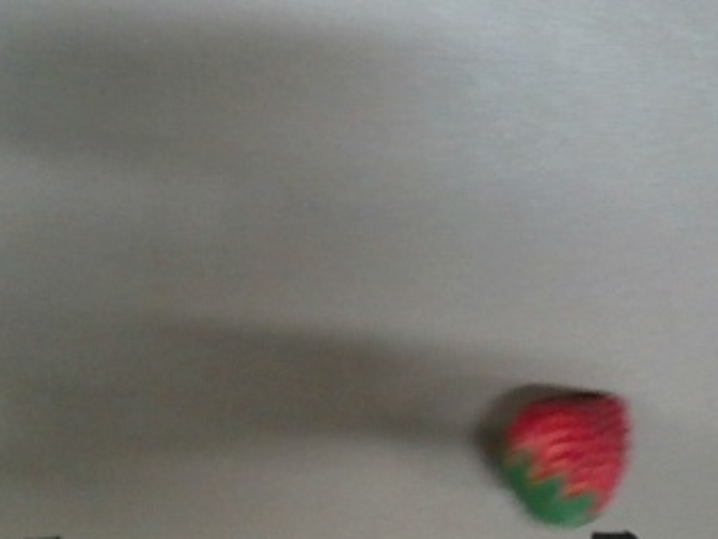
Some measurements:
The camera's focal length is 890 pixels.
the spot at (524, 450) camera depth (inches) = 8.8
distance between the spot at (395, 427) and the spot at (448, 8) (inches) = 4.3
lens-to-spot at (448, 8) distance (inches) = 8.3
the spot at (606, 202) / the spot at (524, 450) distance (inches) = 2.6
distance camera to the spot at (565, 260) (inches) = 9.0
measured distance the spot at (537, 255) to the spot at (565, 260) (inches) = 0.3
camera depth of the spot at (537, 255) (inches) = 8.9
